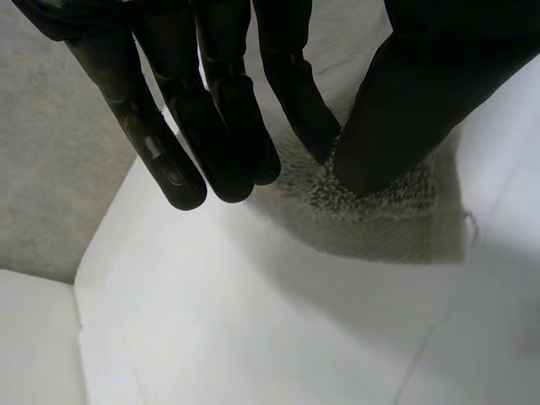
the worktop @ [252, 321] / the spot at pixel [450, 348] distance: 11.4 cm.
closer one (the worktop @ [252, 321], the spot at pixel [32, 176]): The worktop @ [252, 321].
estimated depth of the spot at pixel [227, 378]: 19.8 cm.
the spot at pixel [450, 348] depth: 12.0 cm.
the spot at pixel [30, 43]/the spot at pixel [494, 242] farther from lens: The spot at pixel [30, 43].
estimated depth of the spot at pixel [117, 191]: 56.7 cm.
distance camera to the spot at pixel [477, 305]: 11.9 cm.
